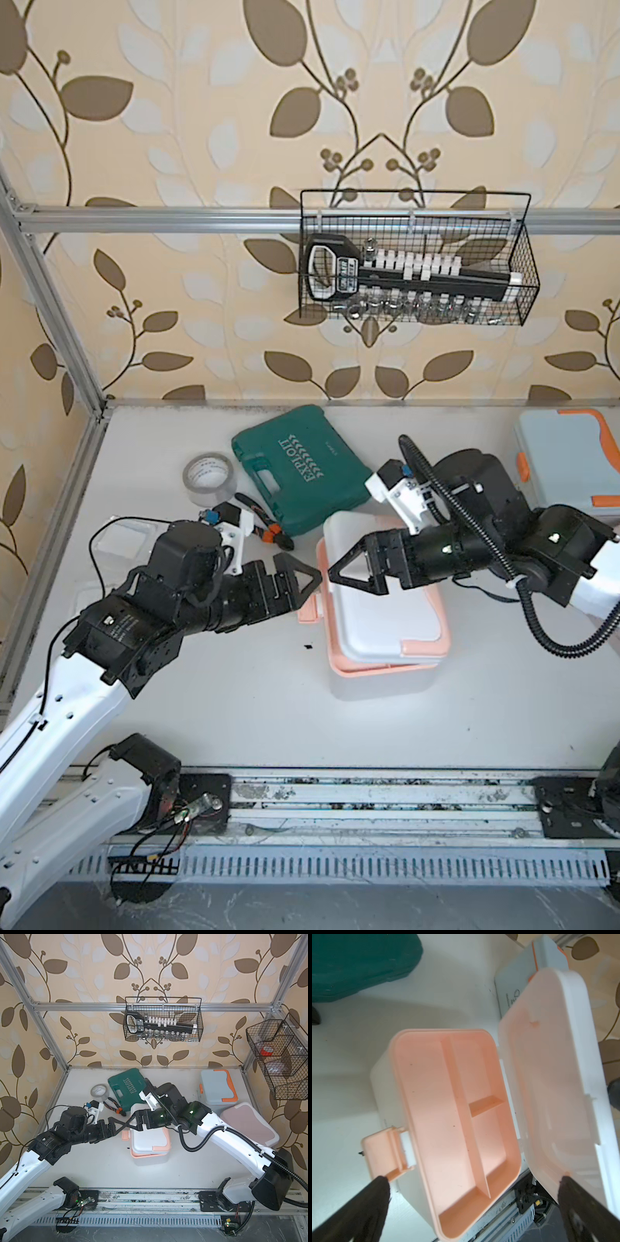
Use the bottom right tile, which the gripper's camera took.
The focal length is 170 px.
- What's the distance between the gripper's fingertips and the peach latch seen at 386,1150?
- approximately 11.1 centimeters
